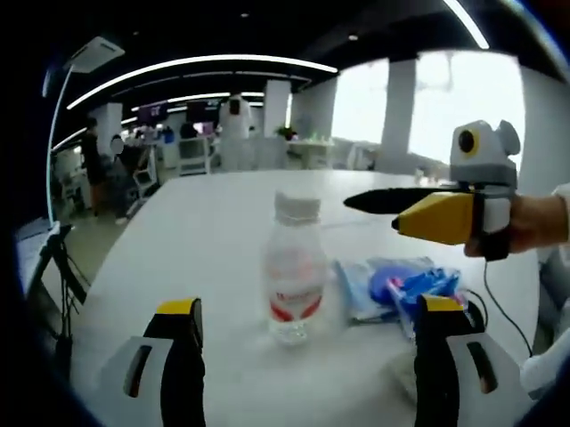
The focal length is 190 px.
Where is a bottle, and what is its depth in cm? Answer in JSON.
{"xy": [294, 258], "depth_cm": 13.4}
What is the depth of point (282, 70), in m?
3.84
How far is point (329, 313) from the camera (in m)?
0.24
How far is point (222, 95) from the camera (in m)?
4.37
